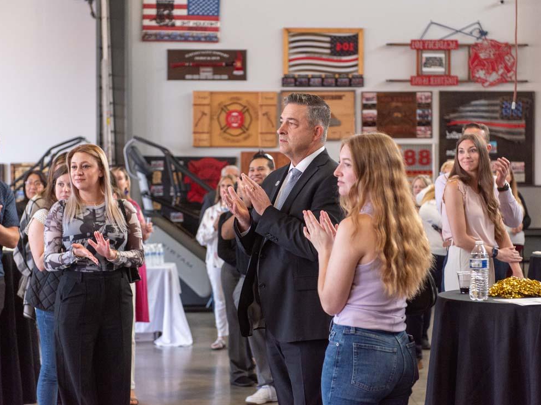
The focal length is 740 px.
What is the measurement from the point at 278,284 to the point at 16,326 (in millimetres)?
2744

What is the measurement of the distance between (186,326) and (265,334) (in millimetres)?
4709

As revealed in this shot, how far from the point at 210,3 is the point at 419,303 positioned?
872 centimetres

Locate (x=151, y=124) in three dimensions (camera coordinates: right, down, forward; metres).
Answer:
(-1.71, -1.12, 10.67)

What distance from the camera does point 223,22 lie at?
10.7 metres

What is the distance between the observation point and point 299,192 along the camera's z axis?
3.04 m

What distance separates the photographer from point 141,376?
628cm

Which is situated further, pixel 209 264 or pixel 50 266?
pixel 209 264

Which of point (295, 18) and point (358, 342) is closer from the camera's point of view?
point (358, 342)

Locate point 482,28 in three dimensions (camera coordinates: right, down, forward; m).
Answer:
(3.10, -2.54, 10.70)

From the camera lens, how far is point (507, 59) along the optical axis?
10.6 meters

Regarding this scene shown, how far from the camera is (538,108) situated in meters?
10.7

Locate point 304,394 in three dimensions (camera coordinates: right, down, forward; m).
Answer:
(0.13, 0.75, 2.89)

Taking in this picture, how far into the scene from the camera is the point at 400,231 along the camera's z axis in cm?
236

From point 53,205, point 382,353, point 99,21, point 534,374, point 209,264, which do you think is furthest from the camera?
point 99,21

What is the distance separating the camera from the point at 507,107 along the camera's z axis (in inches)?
421

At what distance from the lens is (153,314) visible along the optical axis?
770 cm

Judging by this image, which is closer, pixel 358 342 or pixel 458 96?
pixel 358 342

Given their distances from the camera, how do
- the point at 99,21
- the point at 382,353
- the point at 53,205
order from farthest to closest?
the point at 99,21 → the point at 53,205 → the point at 382,353

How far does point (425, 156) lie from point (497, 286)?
7.35 metres

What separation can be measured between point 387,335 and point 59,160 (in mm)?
2498

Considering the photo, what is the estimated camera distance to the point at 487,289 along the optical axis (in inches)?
134

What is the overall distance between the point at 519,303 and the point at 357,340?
127cm
